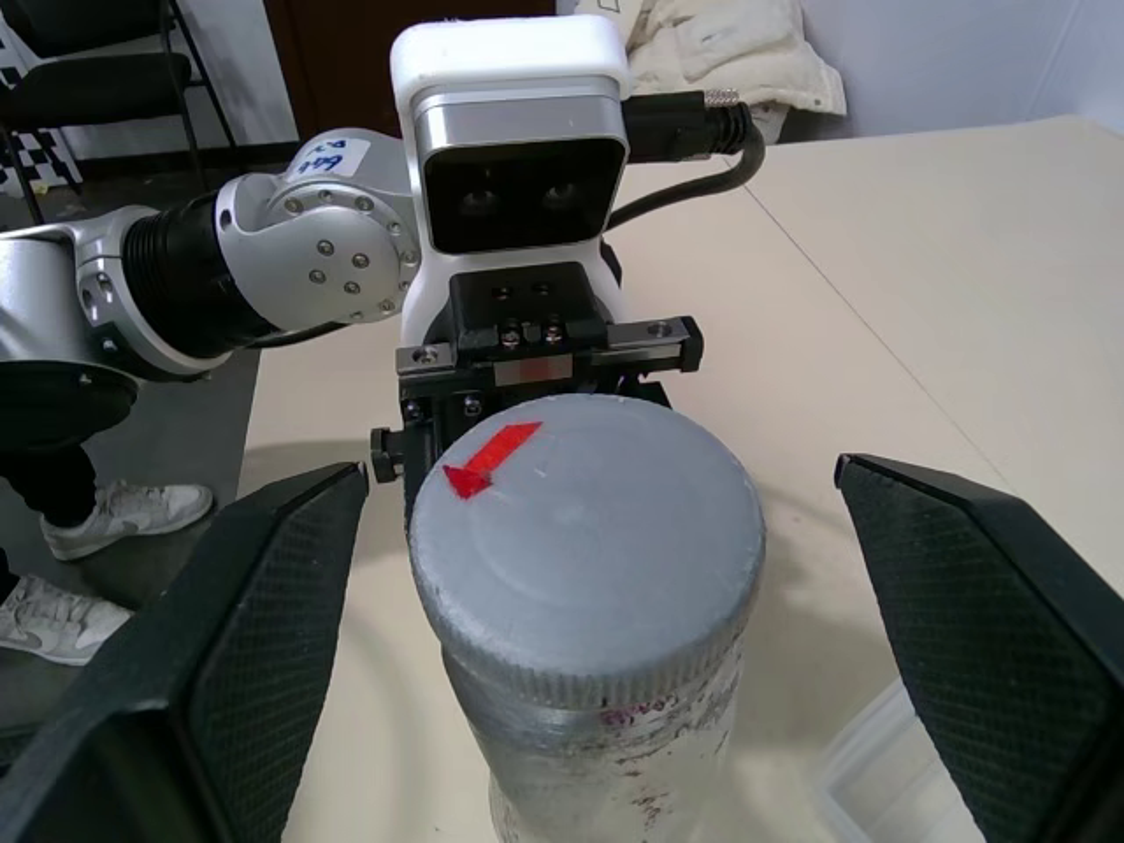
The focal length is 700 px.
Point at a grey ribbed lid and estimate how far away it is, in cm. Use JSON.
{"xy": [583, 583], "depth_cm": 7.9}
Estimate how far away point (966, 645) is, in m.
0.07
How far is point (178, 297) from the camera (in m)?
0.24
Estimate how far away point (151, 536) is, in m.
1.20
